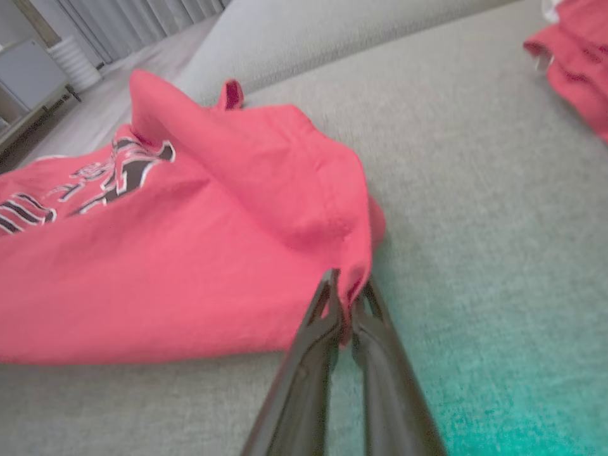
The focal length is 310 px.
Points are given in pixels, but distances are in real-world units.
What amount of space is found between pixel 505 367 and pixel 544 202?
6.4 centimetres

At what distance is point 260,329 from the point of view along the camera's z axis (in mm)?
107

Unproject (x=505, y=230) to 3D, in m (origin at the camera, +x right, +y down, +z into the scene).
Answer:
(0.072, 0.001, 0.104)

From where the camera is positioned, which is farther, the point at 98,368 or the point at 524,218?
the point at 98,368

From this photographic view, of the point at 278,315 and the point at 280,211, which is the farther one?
the point at 280,211

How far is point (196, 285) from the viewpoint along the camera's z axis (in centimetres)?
13.2

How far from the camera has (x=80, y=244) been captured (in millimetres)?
165

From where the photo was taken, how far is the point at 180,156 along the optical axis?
0.694 ft

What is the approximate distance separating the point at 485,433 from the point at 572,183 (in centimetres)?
9.6

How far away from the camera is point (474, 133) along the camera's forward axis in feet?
0.466

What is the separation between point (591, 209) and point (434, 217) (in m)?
0.054

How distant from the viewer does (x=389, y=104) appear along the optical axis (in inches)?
7.33

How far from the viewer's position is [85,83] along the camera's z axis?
2.829 m

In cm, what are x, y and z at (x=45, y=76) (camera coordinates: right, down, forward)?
(-177.2, -104.2, 237.5)

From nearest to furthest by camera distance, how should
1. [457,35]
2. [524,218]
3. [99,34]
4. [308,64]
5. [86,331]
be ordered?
[524,218] < [86,331] < [457,35] < [308,64] < [99,34]

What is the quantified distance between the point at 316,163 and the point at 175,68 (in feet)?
8.044

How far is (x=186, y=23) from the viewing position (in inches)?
124.76

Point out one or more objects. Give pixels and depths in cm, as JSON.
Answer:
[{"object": "red hem", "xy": [342, 253], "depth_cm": 10.9}]
